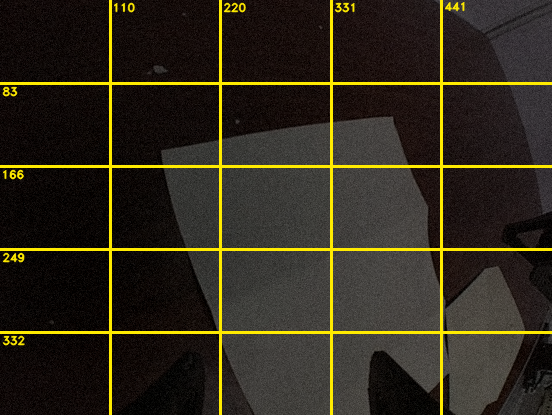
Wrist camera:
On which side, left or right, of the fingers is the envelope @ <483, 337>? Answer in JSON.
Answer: {"estimate": "right"}
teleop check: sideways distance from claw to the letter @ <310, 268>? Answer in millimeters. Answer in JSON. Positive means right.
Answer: {"right_mm": 14}
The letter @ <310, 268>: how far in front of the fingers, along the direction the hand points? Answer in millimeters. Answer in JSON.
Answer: {"estimate_mm": 79}
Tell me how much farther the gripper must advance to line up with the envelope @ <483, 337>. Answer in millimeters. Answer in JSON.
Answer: {"estimate_mm": 132}
